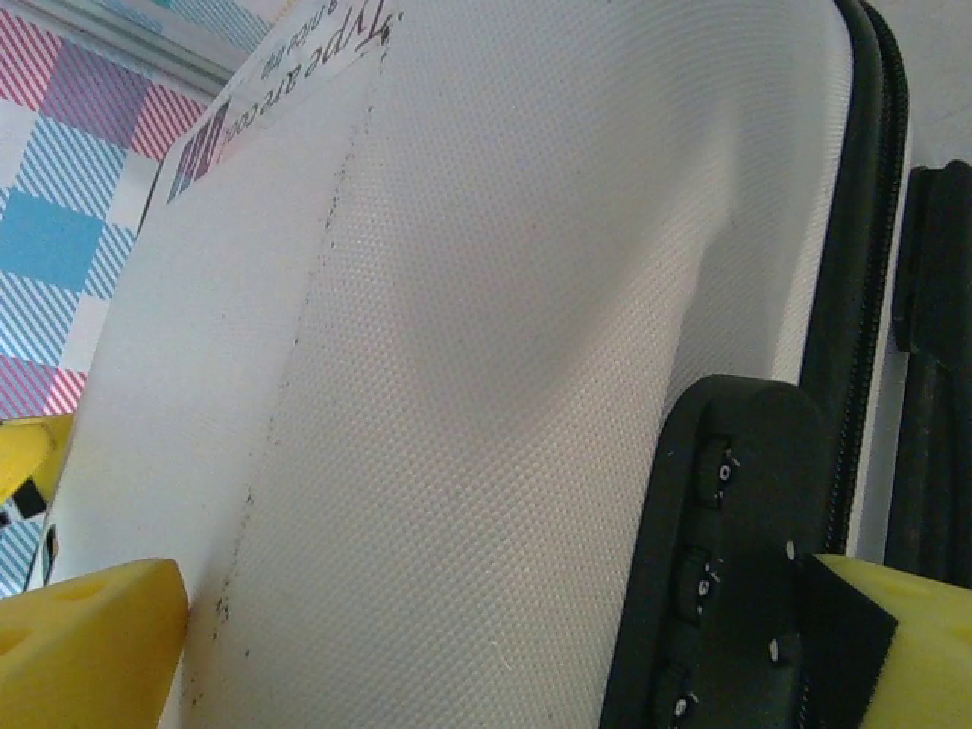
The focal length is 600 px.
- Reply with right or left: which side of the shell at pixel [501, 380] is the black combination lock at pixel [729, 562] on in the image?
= right
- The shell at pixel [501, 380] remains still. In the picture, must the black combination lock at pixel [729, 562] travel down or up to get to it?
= up
